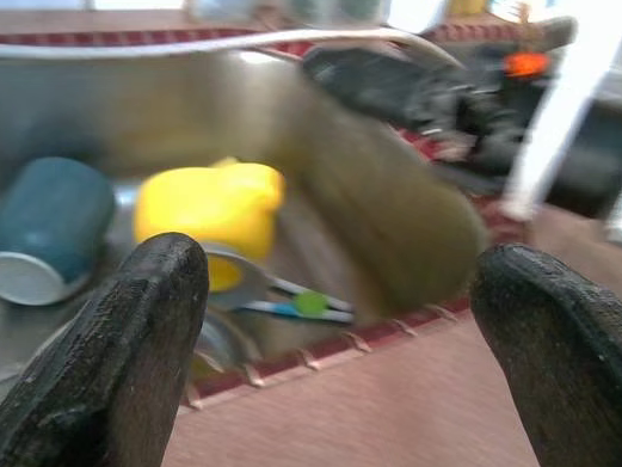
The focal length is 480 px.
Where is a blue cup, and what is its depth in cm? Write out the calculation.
Pixel: (38, 244)
Opposite edges: (11, 301), (80, 163)
Apparent span = √((80 - 11)² + (301 - 163)²) = 154 px
Actual span ≈ 11.1 cm
Distance = focal length · actual span / apparent span = 480 · 11.1 / 154 = 34.6 cm
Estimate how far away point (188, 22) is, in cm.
42.5
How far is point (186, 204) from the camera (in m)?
0.323
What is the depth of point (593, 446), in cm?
6.5
